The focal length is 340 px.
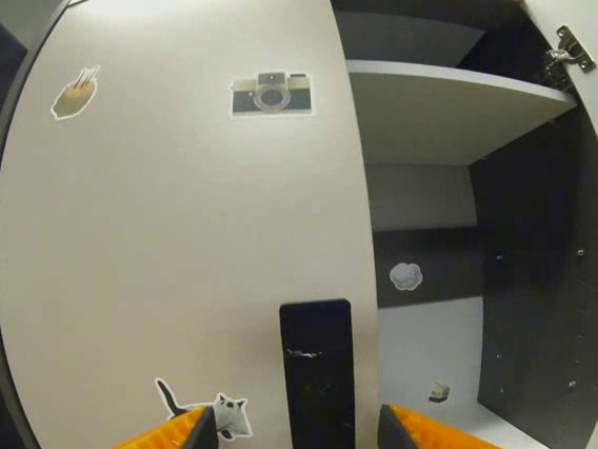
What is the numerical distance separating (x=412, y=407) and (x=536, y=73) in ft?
1.874

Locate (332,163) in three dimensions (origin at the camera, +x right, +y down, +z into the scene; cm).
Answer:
(1.8, -3.8, 18.2)

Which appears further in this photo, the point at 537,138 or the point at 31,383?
the point at 537,138

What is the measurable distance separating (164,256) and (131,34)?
0.668 ft

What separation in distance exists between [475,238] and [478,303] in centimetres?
11.9

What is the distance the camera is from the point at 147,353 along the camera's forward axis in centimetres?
16.0

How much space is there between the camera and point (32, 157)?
0.587 ft

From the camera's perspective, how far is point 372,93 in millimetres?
269

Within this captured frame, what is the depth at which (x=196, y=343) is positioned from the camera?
0.533 feet

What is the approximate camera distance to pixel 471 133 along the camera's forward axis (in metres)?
0.358

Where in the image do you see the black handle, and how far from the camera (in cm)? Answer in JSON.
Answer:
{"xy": [317, 406], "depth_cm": 13.0}

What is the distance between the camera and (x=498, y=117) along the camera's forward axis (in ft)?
0.997

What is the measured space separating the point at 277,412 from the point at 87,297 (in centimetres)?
13.3

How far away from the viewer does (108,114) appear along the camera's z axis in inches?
7.30

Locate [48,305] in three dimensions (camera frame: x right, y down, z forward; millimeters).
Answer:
(-157, 51, 162)

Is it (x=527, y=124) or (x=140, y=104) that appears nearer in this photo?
(x=140, y=104)

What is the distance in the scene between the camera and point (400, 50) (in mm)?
421

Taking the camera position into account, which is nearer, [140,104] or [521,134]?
[140,104]
